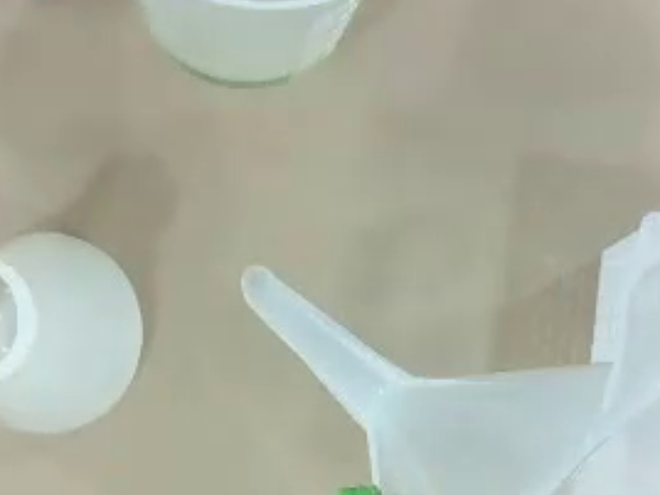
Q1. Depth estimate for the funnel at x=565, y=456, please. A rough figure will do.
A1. 110 mm

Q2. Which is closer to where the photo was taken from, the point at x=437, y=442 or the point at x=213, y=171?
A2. the point at x=437, y=442

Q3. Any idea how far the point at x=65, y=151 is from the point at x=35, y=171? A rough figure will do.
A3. 20 mm

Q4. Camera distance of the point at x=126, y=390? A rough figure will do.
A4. 466 mm

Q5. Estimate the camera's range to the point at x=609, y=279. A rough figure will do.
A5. 495 mm

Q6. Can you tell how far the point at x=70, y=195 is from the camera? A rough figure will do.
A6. 476 mm

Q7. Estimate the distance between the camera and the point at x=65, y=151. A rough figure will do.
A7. 479 mm

